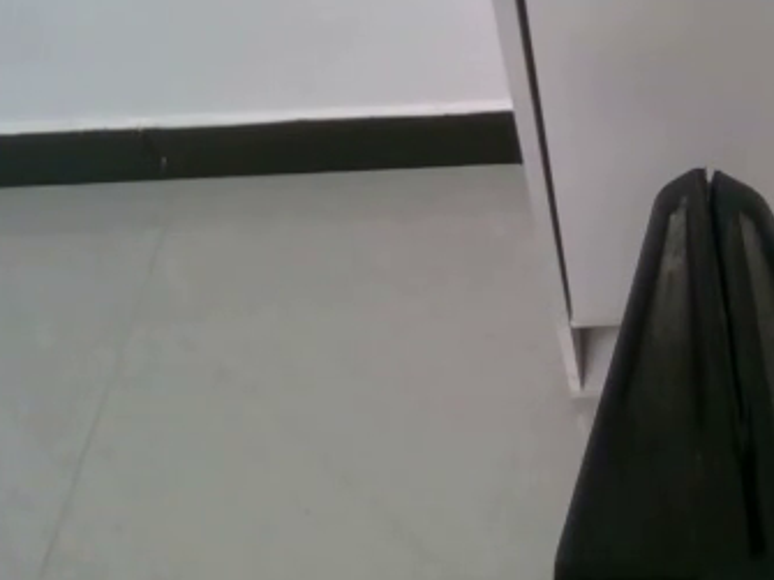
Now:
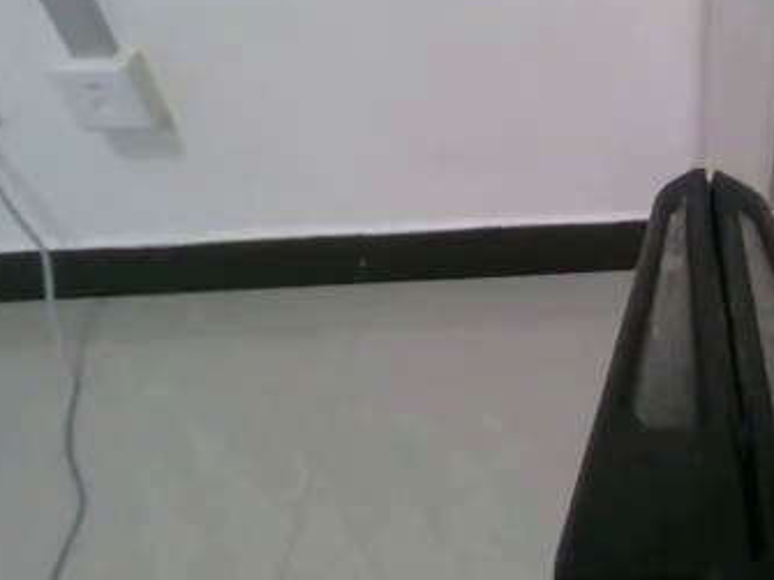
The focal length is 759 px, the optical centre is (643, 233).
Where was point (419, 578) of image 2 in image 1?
[198, 542]
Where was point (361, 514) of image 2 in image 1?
[142, 465]
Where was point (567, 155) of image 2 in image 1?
[379, 38]
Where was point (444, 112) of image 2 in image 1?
out of view
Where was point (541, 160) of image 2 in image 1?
[348, 43]
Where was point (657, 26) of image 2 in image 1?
out of view
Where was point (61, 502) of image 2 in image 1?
out of view
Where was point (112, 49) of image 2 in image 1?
out of view
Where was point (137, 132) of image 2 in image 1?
out of view
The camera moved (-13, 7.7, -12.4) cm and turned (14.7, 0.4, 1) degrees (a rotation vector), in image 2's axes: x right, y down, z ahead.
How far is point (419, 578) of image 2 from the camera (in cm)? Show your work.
Match in image 1: (198, 542)
Lens distortion: small
Without the rotation = (198, 542) rotated by (-14.7, -0.4, -1) degrees = (127, 814)
Shift in x = 127 − 419 = -292 px
Pixels from centre = 127 − 643 = -516 px
Depth = (focal length × move right − pixels from centre × move ahead) / shift = (759 × (-13) − (-516) × (-12.4)) / (-292) = (-9867 − 6398.4) / (-292) = -16265.4 / (-292) = 55.7 cm
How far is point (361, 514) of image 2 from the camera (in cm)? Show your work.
Match in image 1: (142, 465)
Lens distortion: small
Without the rotation = (142, 465) rotated by (-14.7, -0.4, -1) degrees = (77, 714)
Shift in x = 77 − 361 = -284 px
Pixels from centre = 77 − 643 = -566 px
Depth = (focal length × move right − pixels from centre × move ahead) / shift = (759 × (-13) − (-566) × (-12.4)) / (-284) = (-9867 − 7018.4) / (-284) = -16885.4 / (-284) = 59.5 cm
